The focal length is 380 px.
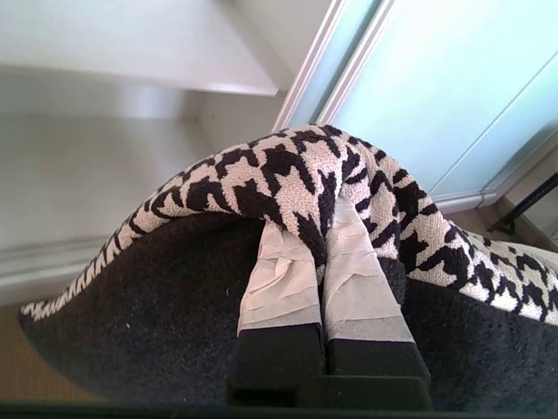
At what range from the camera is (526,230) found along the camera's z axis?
1.802m

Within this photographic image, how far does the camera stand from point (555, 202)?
5.570 ft

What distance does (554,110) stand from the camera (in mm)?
1444

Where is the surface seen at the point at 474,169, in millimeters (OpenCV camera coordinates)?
(783, -160, 1533)

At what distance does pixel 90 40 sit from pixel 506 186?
1.844 metres

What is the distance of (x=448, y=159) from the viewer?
4.409 ft

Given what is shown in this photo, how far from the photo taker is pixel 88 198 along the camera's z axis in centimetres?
102.8

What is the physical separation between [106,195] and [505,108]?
1.277m

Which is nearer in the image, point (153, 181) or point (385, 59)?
point (385, 59)

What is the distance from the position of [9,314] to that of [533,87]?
5.271ft

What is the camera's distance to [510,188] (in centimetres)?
183.0

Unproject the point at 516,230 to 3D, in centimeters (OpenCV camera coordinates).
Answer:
(114.1, 10.0, 182.8)

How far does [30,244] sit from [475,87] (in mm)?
1238

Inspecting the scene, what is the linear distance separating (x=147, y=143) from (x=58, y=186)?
0.299m

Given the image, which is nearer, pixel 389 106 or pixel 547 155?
pixel 389 106

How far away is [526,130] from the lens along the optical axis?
146.6cm

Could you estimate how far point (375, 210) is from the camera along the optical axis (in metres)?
0.135

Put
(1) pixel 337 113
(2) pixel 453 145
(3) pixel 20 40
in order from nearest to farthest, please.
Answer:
(3) pixel 20 40, (1) pixel 337 113, (2) pixel 453 145

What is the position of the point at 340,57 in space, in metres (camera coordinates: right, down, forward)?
(0.126, -0.311, 0.780)

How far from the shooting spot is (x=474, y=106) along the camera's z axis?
1.141 m

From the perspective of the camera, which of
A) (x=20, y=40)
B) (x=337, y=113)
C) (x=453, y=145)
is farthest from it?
(x=453, y=145)

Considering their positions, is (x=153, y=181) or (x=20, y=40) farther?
(x=153, y=181)

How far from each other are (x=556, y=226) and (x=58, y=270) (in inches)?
77.16
